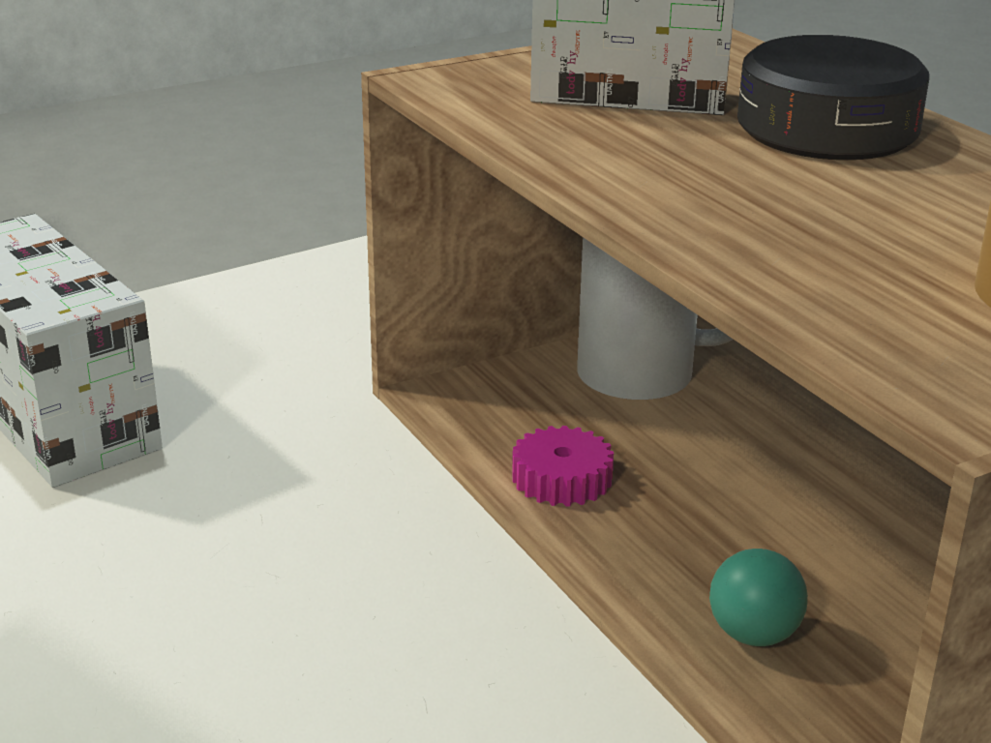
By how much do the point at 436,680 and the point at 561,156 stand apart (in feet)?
0.788

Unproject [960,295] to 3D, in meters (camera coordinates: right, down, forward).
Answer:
(0.172, -0.028, 0.534)

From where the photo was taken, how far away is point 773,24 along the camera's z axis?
467.7 centimetres

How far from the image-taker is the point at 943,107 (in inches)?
156.85

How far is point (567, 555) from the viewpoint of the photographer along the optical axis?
70.1 centimetres

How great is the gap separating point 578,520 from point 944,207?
23.8cm

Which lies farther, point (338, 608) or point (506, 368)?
point (506, 368)

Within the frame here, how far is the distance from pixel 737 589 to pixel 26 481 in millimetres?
382

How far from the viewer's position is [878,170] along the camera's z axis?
0.642 metres

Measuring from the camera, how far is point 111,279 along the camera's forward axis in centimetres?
77.0

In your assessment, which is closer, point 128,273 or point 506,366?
point 506,366

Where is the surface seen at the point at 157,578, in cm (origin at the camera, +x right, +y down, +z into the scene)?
(-16.3, 9.9, 69.5)

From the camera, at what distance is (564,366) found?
865 millimetres

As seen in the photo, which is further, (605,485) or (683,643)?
(605,485)

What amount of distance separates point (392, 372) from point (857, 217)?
32.8 cm

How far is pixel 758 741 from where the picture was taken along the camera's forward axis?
0.592 m

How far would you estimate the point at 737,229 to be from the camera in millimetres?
584
